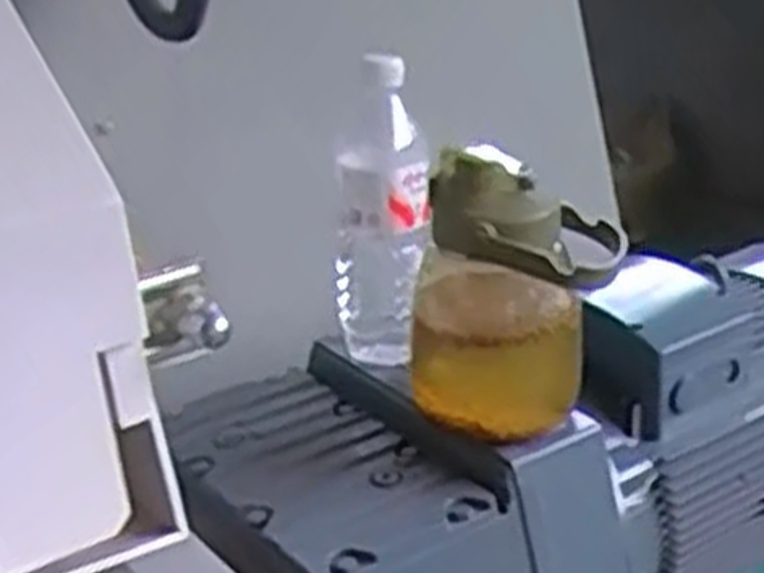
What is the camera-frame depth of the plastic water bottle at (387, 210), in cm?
94.8
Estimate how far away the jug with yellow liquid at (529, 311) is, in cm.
85.5
